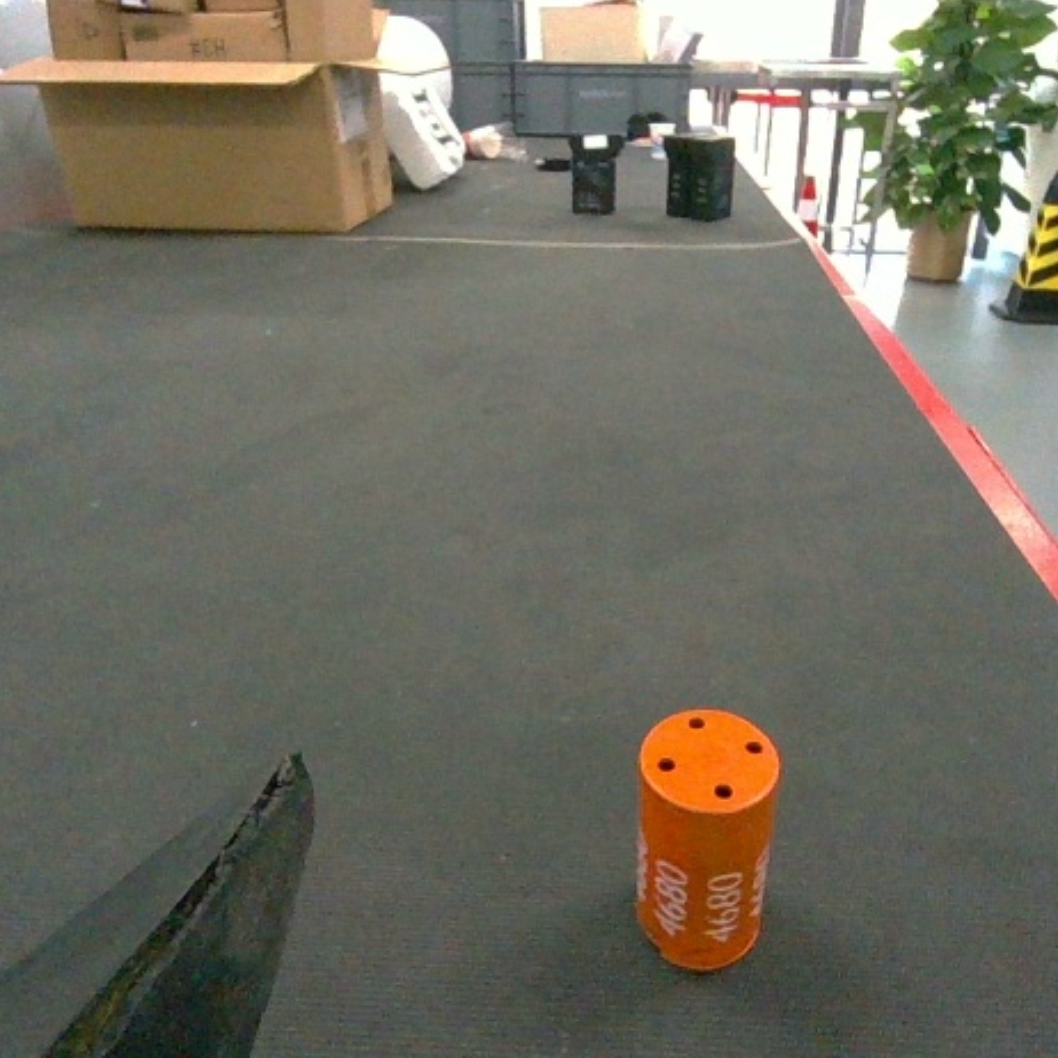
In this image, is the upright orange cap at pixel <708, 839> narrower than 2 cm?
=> Nope
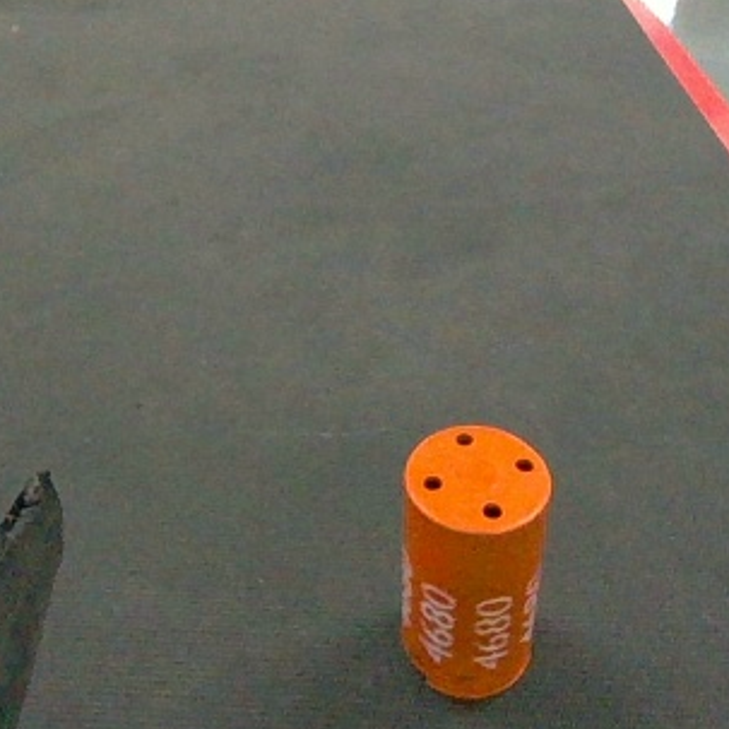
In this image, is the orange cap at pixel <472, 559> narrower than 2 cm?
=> Nope
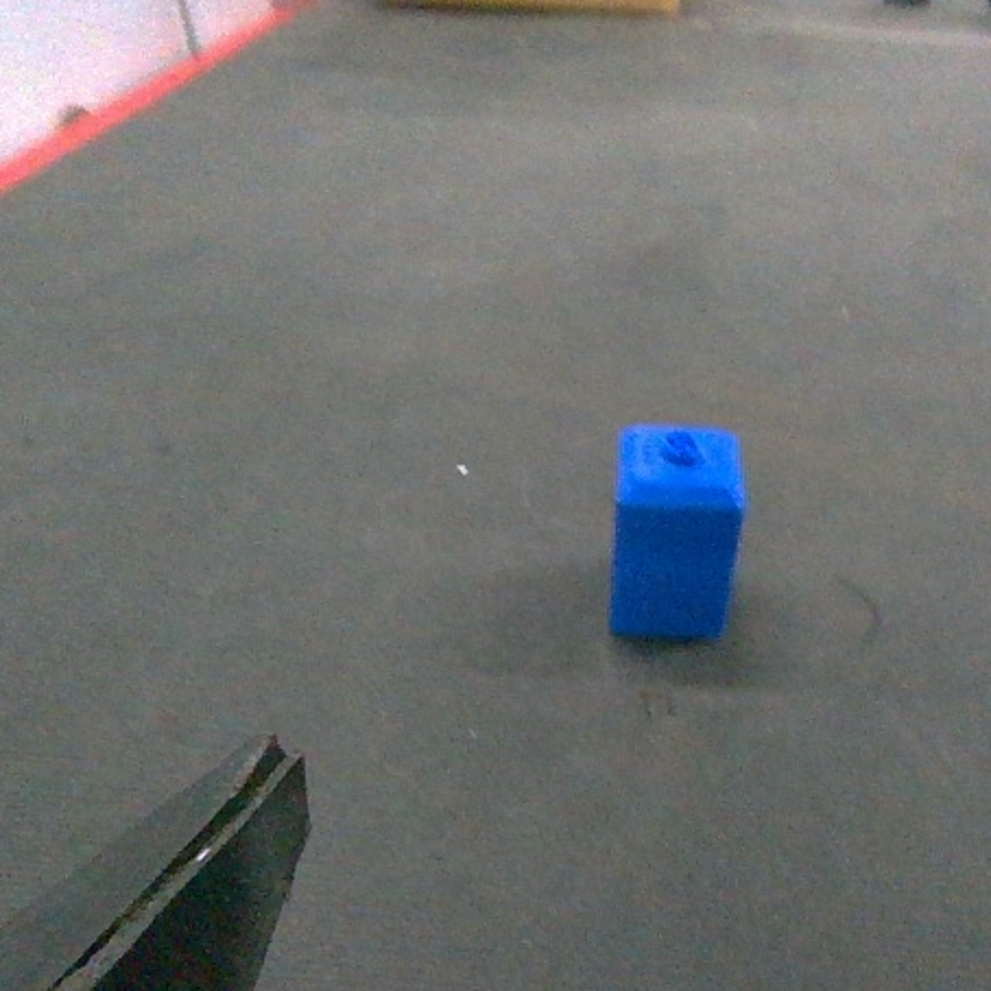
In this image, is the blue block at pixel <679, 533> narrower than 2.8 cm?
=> Nope
